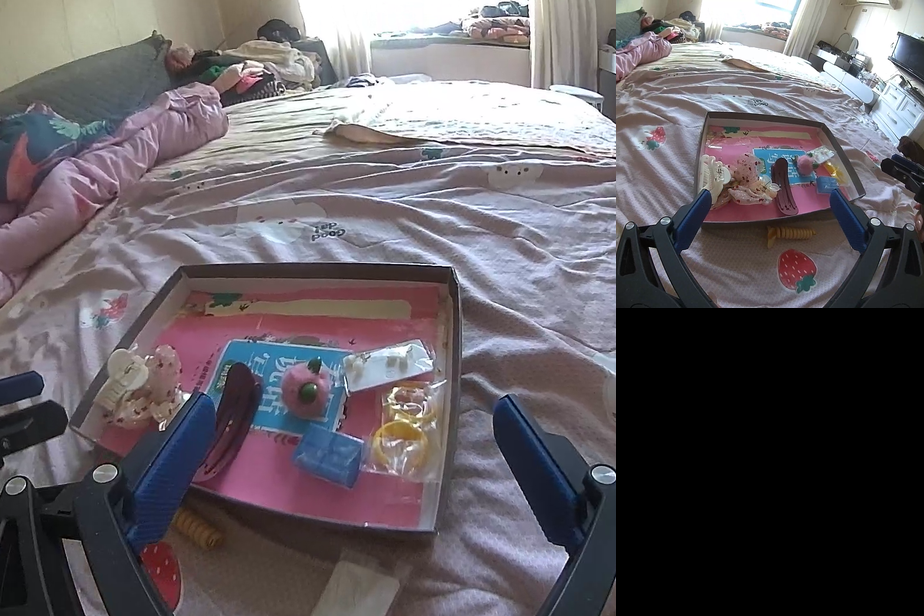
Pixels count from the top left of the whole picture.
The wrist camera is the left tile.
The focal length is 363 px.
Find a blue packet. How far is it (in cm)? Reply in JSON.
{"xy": [328, 455], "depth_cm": 20.9}
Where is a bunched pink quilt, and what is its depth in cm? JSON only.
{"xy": [63, 196], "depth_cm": 62.2}
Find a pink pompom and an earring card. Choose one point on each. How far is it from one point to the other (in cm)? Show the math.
Pink pompom: at (306, 388), depth ≈ 24.3 cm
Earring card: at (390, 364), depth ≈ 26.5 cm
Offset in the image plane ≈ 6.1 cm
Depth offset = 26.5 - 24.3 = 2.2 cm
Total distance = √(offset in the image plane² + depth offset²) = √(6.1² + 2.2²) = 6.5 cm
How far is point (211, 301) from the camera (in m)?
0.39
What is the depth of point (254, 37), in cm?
223.7
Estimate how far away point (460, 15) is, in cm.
204.6
